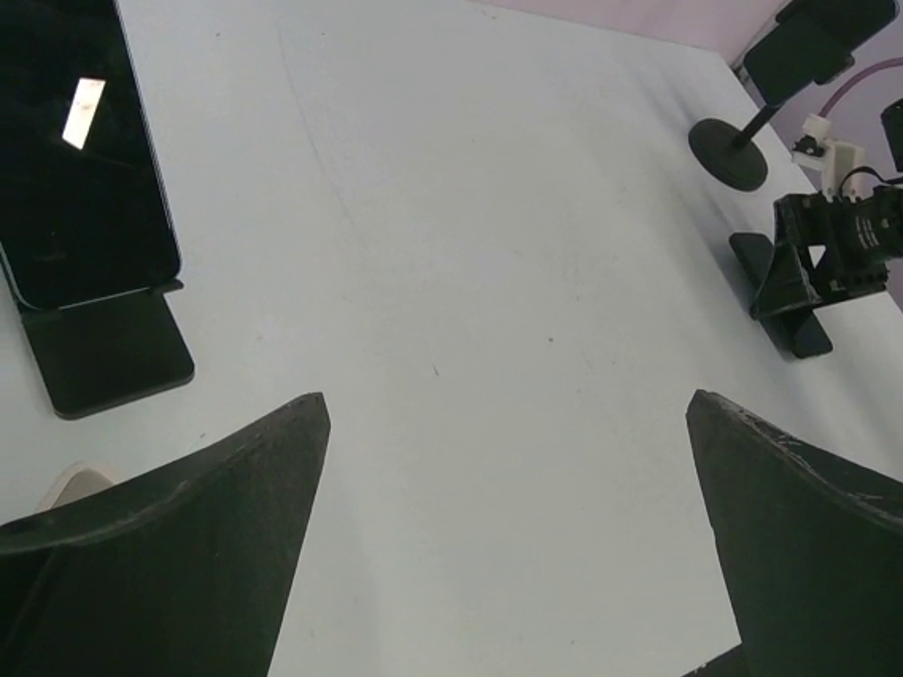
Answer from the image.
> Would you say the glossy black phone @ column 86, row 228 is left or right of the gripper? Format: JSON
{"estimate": "left"}
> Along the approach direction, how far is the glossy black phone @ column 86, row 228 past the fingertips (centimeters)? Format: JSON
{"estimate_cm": 13.7}
